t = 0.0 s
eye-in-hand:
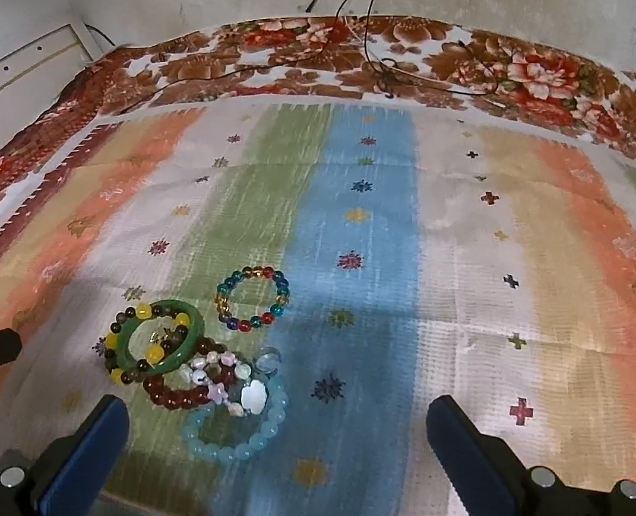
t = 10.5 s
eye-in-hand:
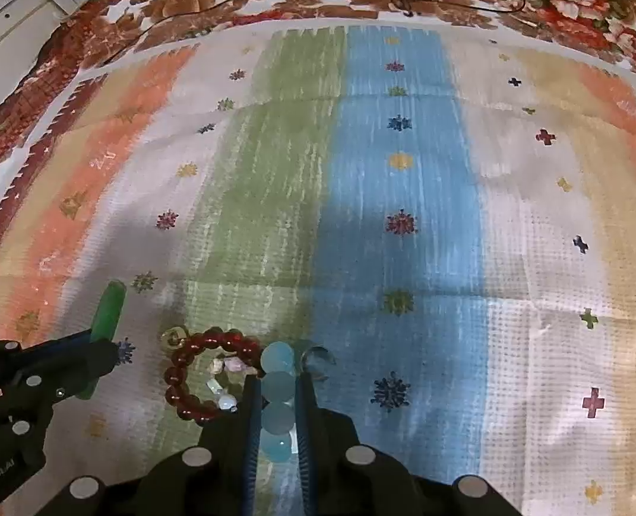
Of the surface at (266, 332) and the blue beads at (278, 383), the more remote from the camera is the surface at (266, 332).
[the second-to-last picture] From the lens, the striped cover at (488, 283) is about 0.287 metres away.
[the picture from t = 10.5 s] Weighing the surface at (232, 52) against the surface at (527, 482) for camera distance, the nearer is the surface at (527, 482).
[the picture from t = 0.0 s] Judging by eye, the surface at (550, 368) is 0.231 metres from the camera.
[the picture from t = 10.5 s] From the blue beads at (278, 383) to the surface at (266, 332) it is 0.116 metres.
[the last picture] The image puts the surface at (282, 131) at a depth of 0.327 metres.
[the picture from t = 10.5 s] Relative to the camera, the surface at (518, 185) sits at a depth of 0.258 metres.
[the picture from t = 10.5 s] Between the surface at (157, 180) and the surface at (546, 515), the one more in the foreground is the surface at (546, 515).
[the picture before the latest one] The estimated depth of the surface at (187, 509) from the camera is 0.176 metres.
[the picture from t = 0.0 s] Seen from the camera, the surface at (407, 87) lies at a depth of 0.615 metres.
